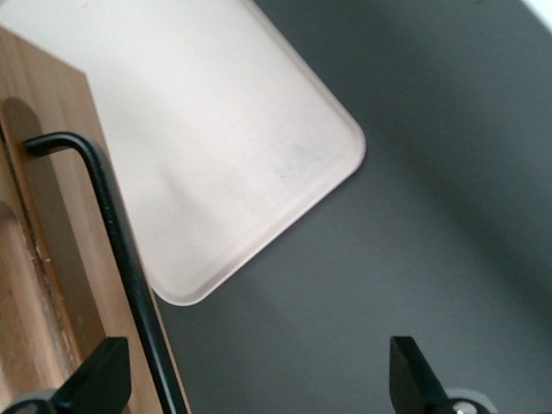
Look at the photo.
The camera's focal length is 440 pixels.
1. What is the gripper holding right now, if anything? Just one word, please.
Nothing
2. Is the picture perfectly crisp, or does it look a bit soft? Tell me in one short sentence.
The picture looks a bit soft and grainy.
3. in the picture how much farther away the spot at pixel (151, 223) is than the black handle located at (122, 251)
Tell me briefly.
Close to 273 millimetres.
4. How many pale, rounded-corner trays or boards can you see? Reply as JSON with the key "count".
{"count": 1}
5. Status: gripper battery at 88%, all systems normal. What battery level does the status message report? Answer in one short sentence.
The gripper battery is at 88%.
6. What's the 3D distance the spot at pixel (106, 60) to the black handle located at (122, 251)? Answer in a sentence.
I get 331 millimetres.
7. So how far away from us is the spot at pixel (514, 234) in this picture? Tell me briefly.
454 millimetres from the camera.
